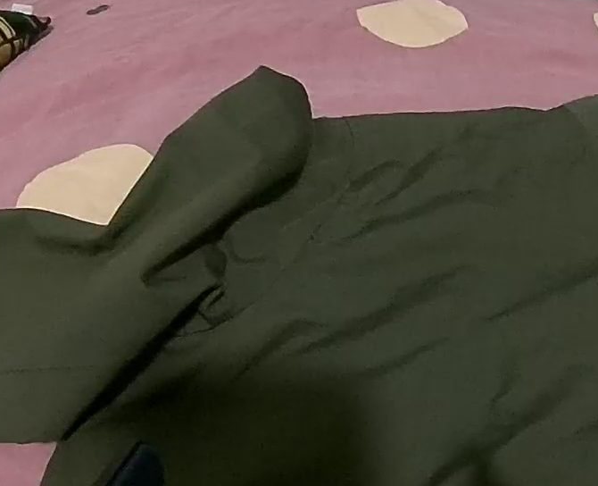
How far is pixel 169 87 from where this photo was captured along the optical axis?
420 millimetres

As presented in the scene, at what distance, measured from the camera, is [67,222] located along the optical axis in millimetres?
280

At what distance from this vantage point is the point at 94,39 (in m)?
0.52

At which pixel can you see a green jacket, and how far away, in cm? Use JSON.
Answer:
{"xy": [423, 319], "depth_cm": 22.8}

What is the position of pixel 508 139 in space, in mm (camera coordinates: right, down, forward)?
(128, -66, 319)

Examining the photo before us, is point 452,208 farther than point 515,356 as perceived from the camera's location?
Yes

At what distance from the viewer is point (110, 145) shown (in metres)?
0.36

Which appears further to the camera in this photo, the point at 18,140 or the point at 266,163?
the point at 18,140

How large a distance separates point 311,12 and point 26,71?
11.59 inches

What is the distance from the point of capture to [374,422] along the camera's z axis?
19.5 cm

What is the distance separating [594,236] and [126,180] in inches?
10.85

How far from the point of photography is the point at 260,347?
223mm

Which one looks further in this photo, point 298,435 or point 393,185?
point 393,185

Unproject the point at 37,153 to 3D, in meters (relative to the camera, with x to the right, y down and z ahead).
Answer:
(-0.194, -0.068, 0.366)

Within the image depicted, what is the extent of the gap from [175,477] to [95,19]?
55.9cm

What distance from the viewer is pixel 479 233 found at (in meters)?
0.27

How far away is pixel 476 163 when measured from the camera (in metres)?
0.31

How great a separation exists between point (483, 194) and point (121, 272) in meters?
0.19
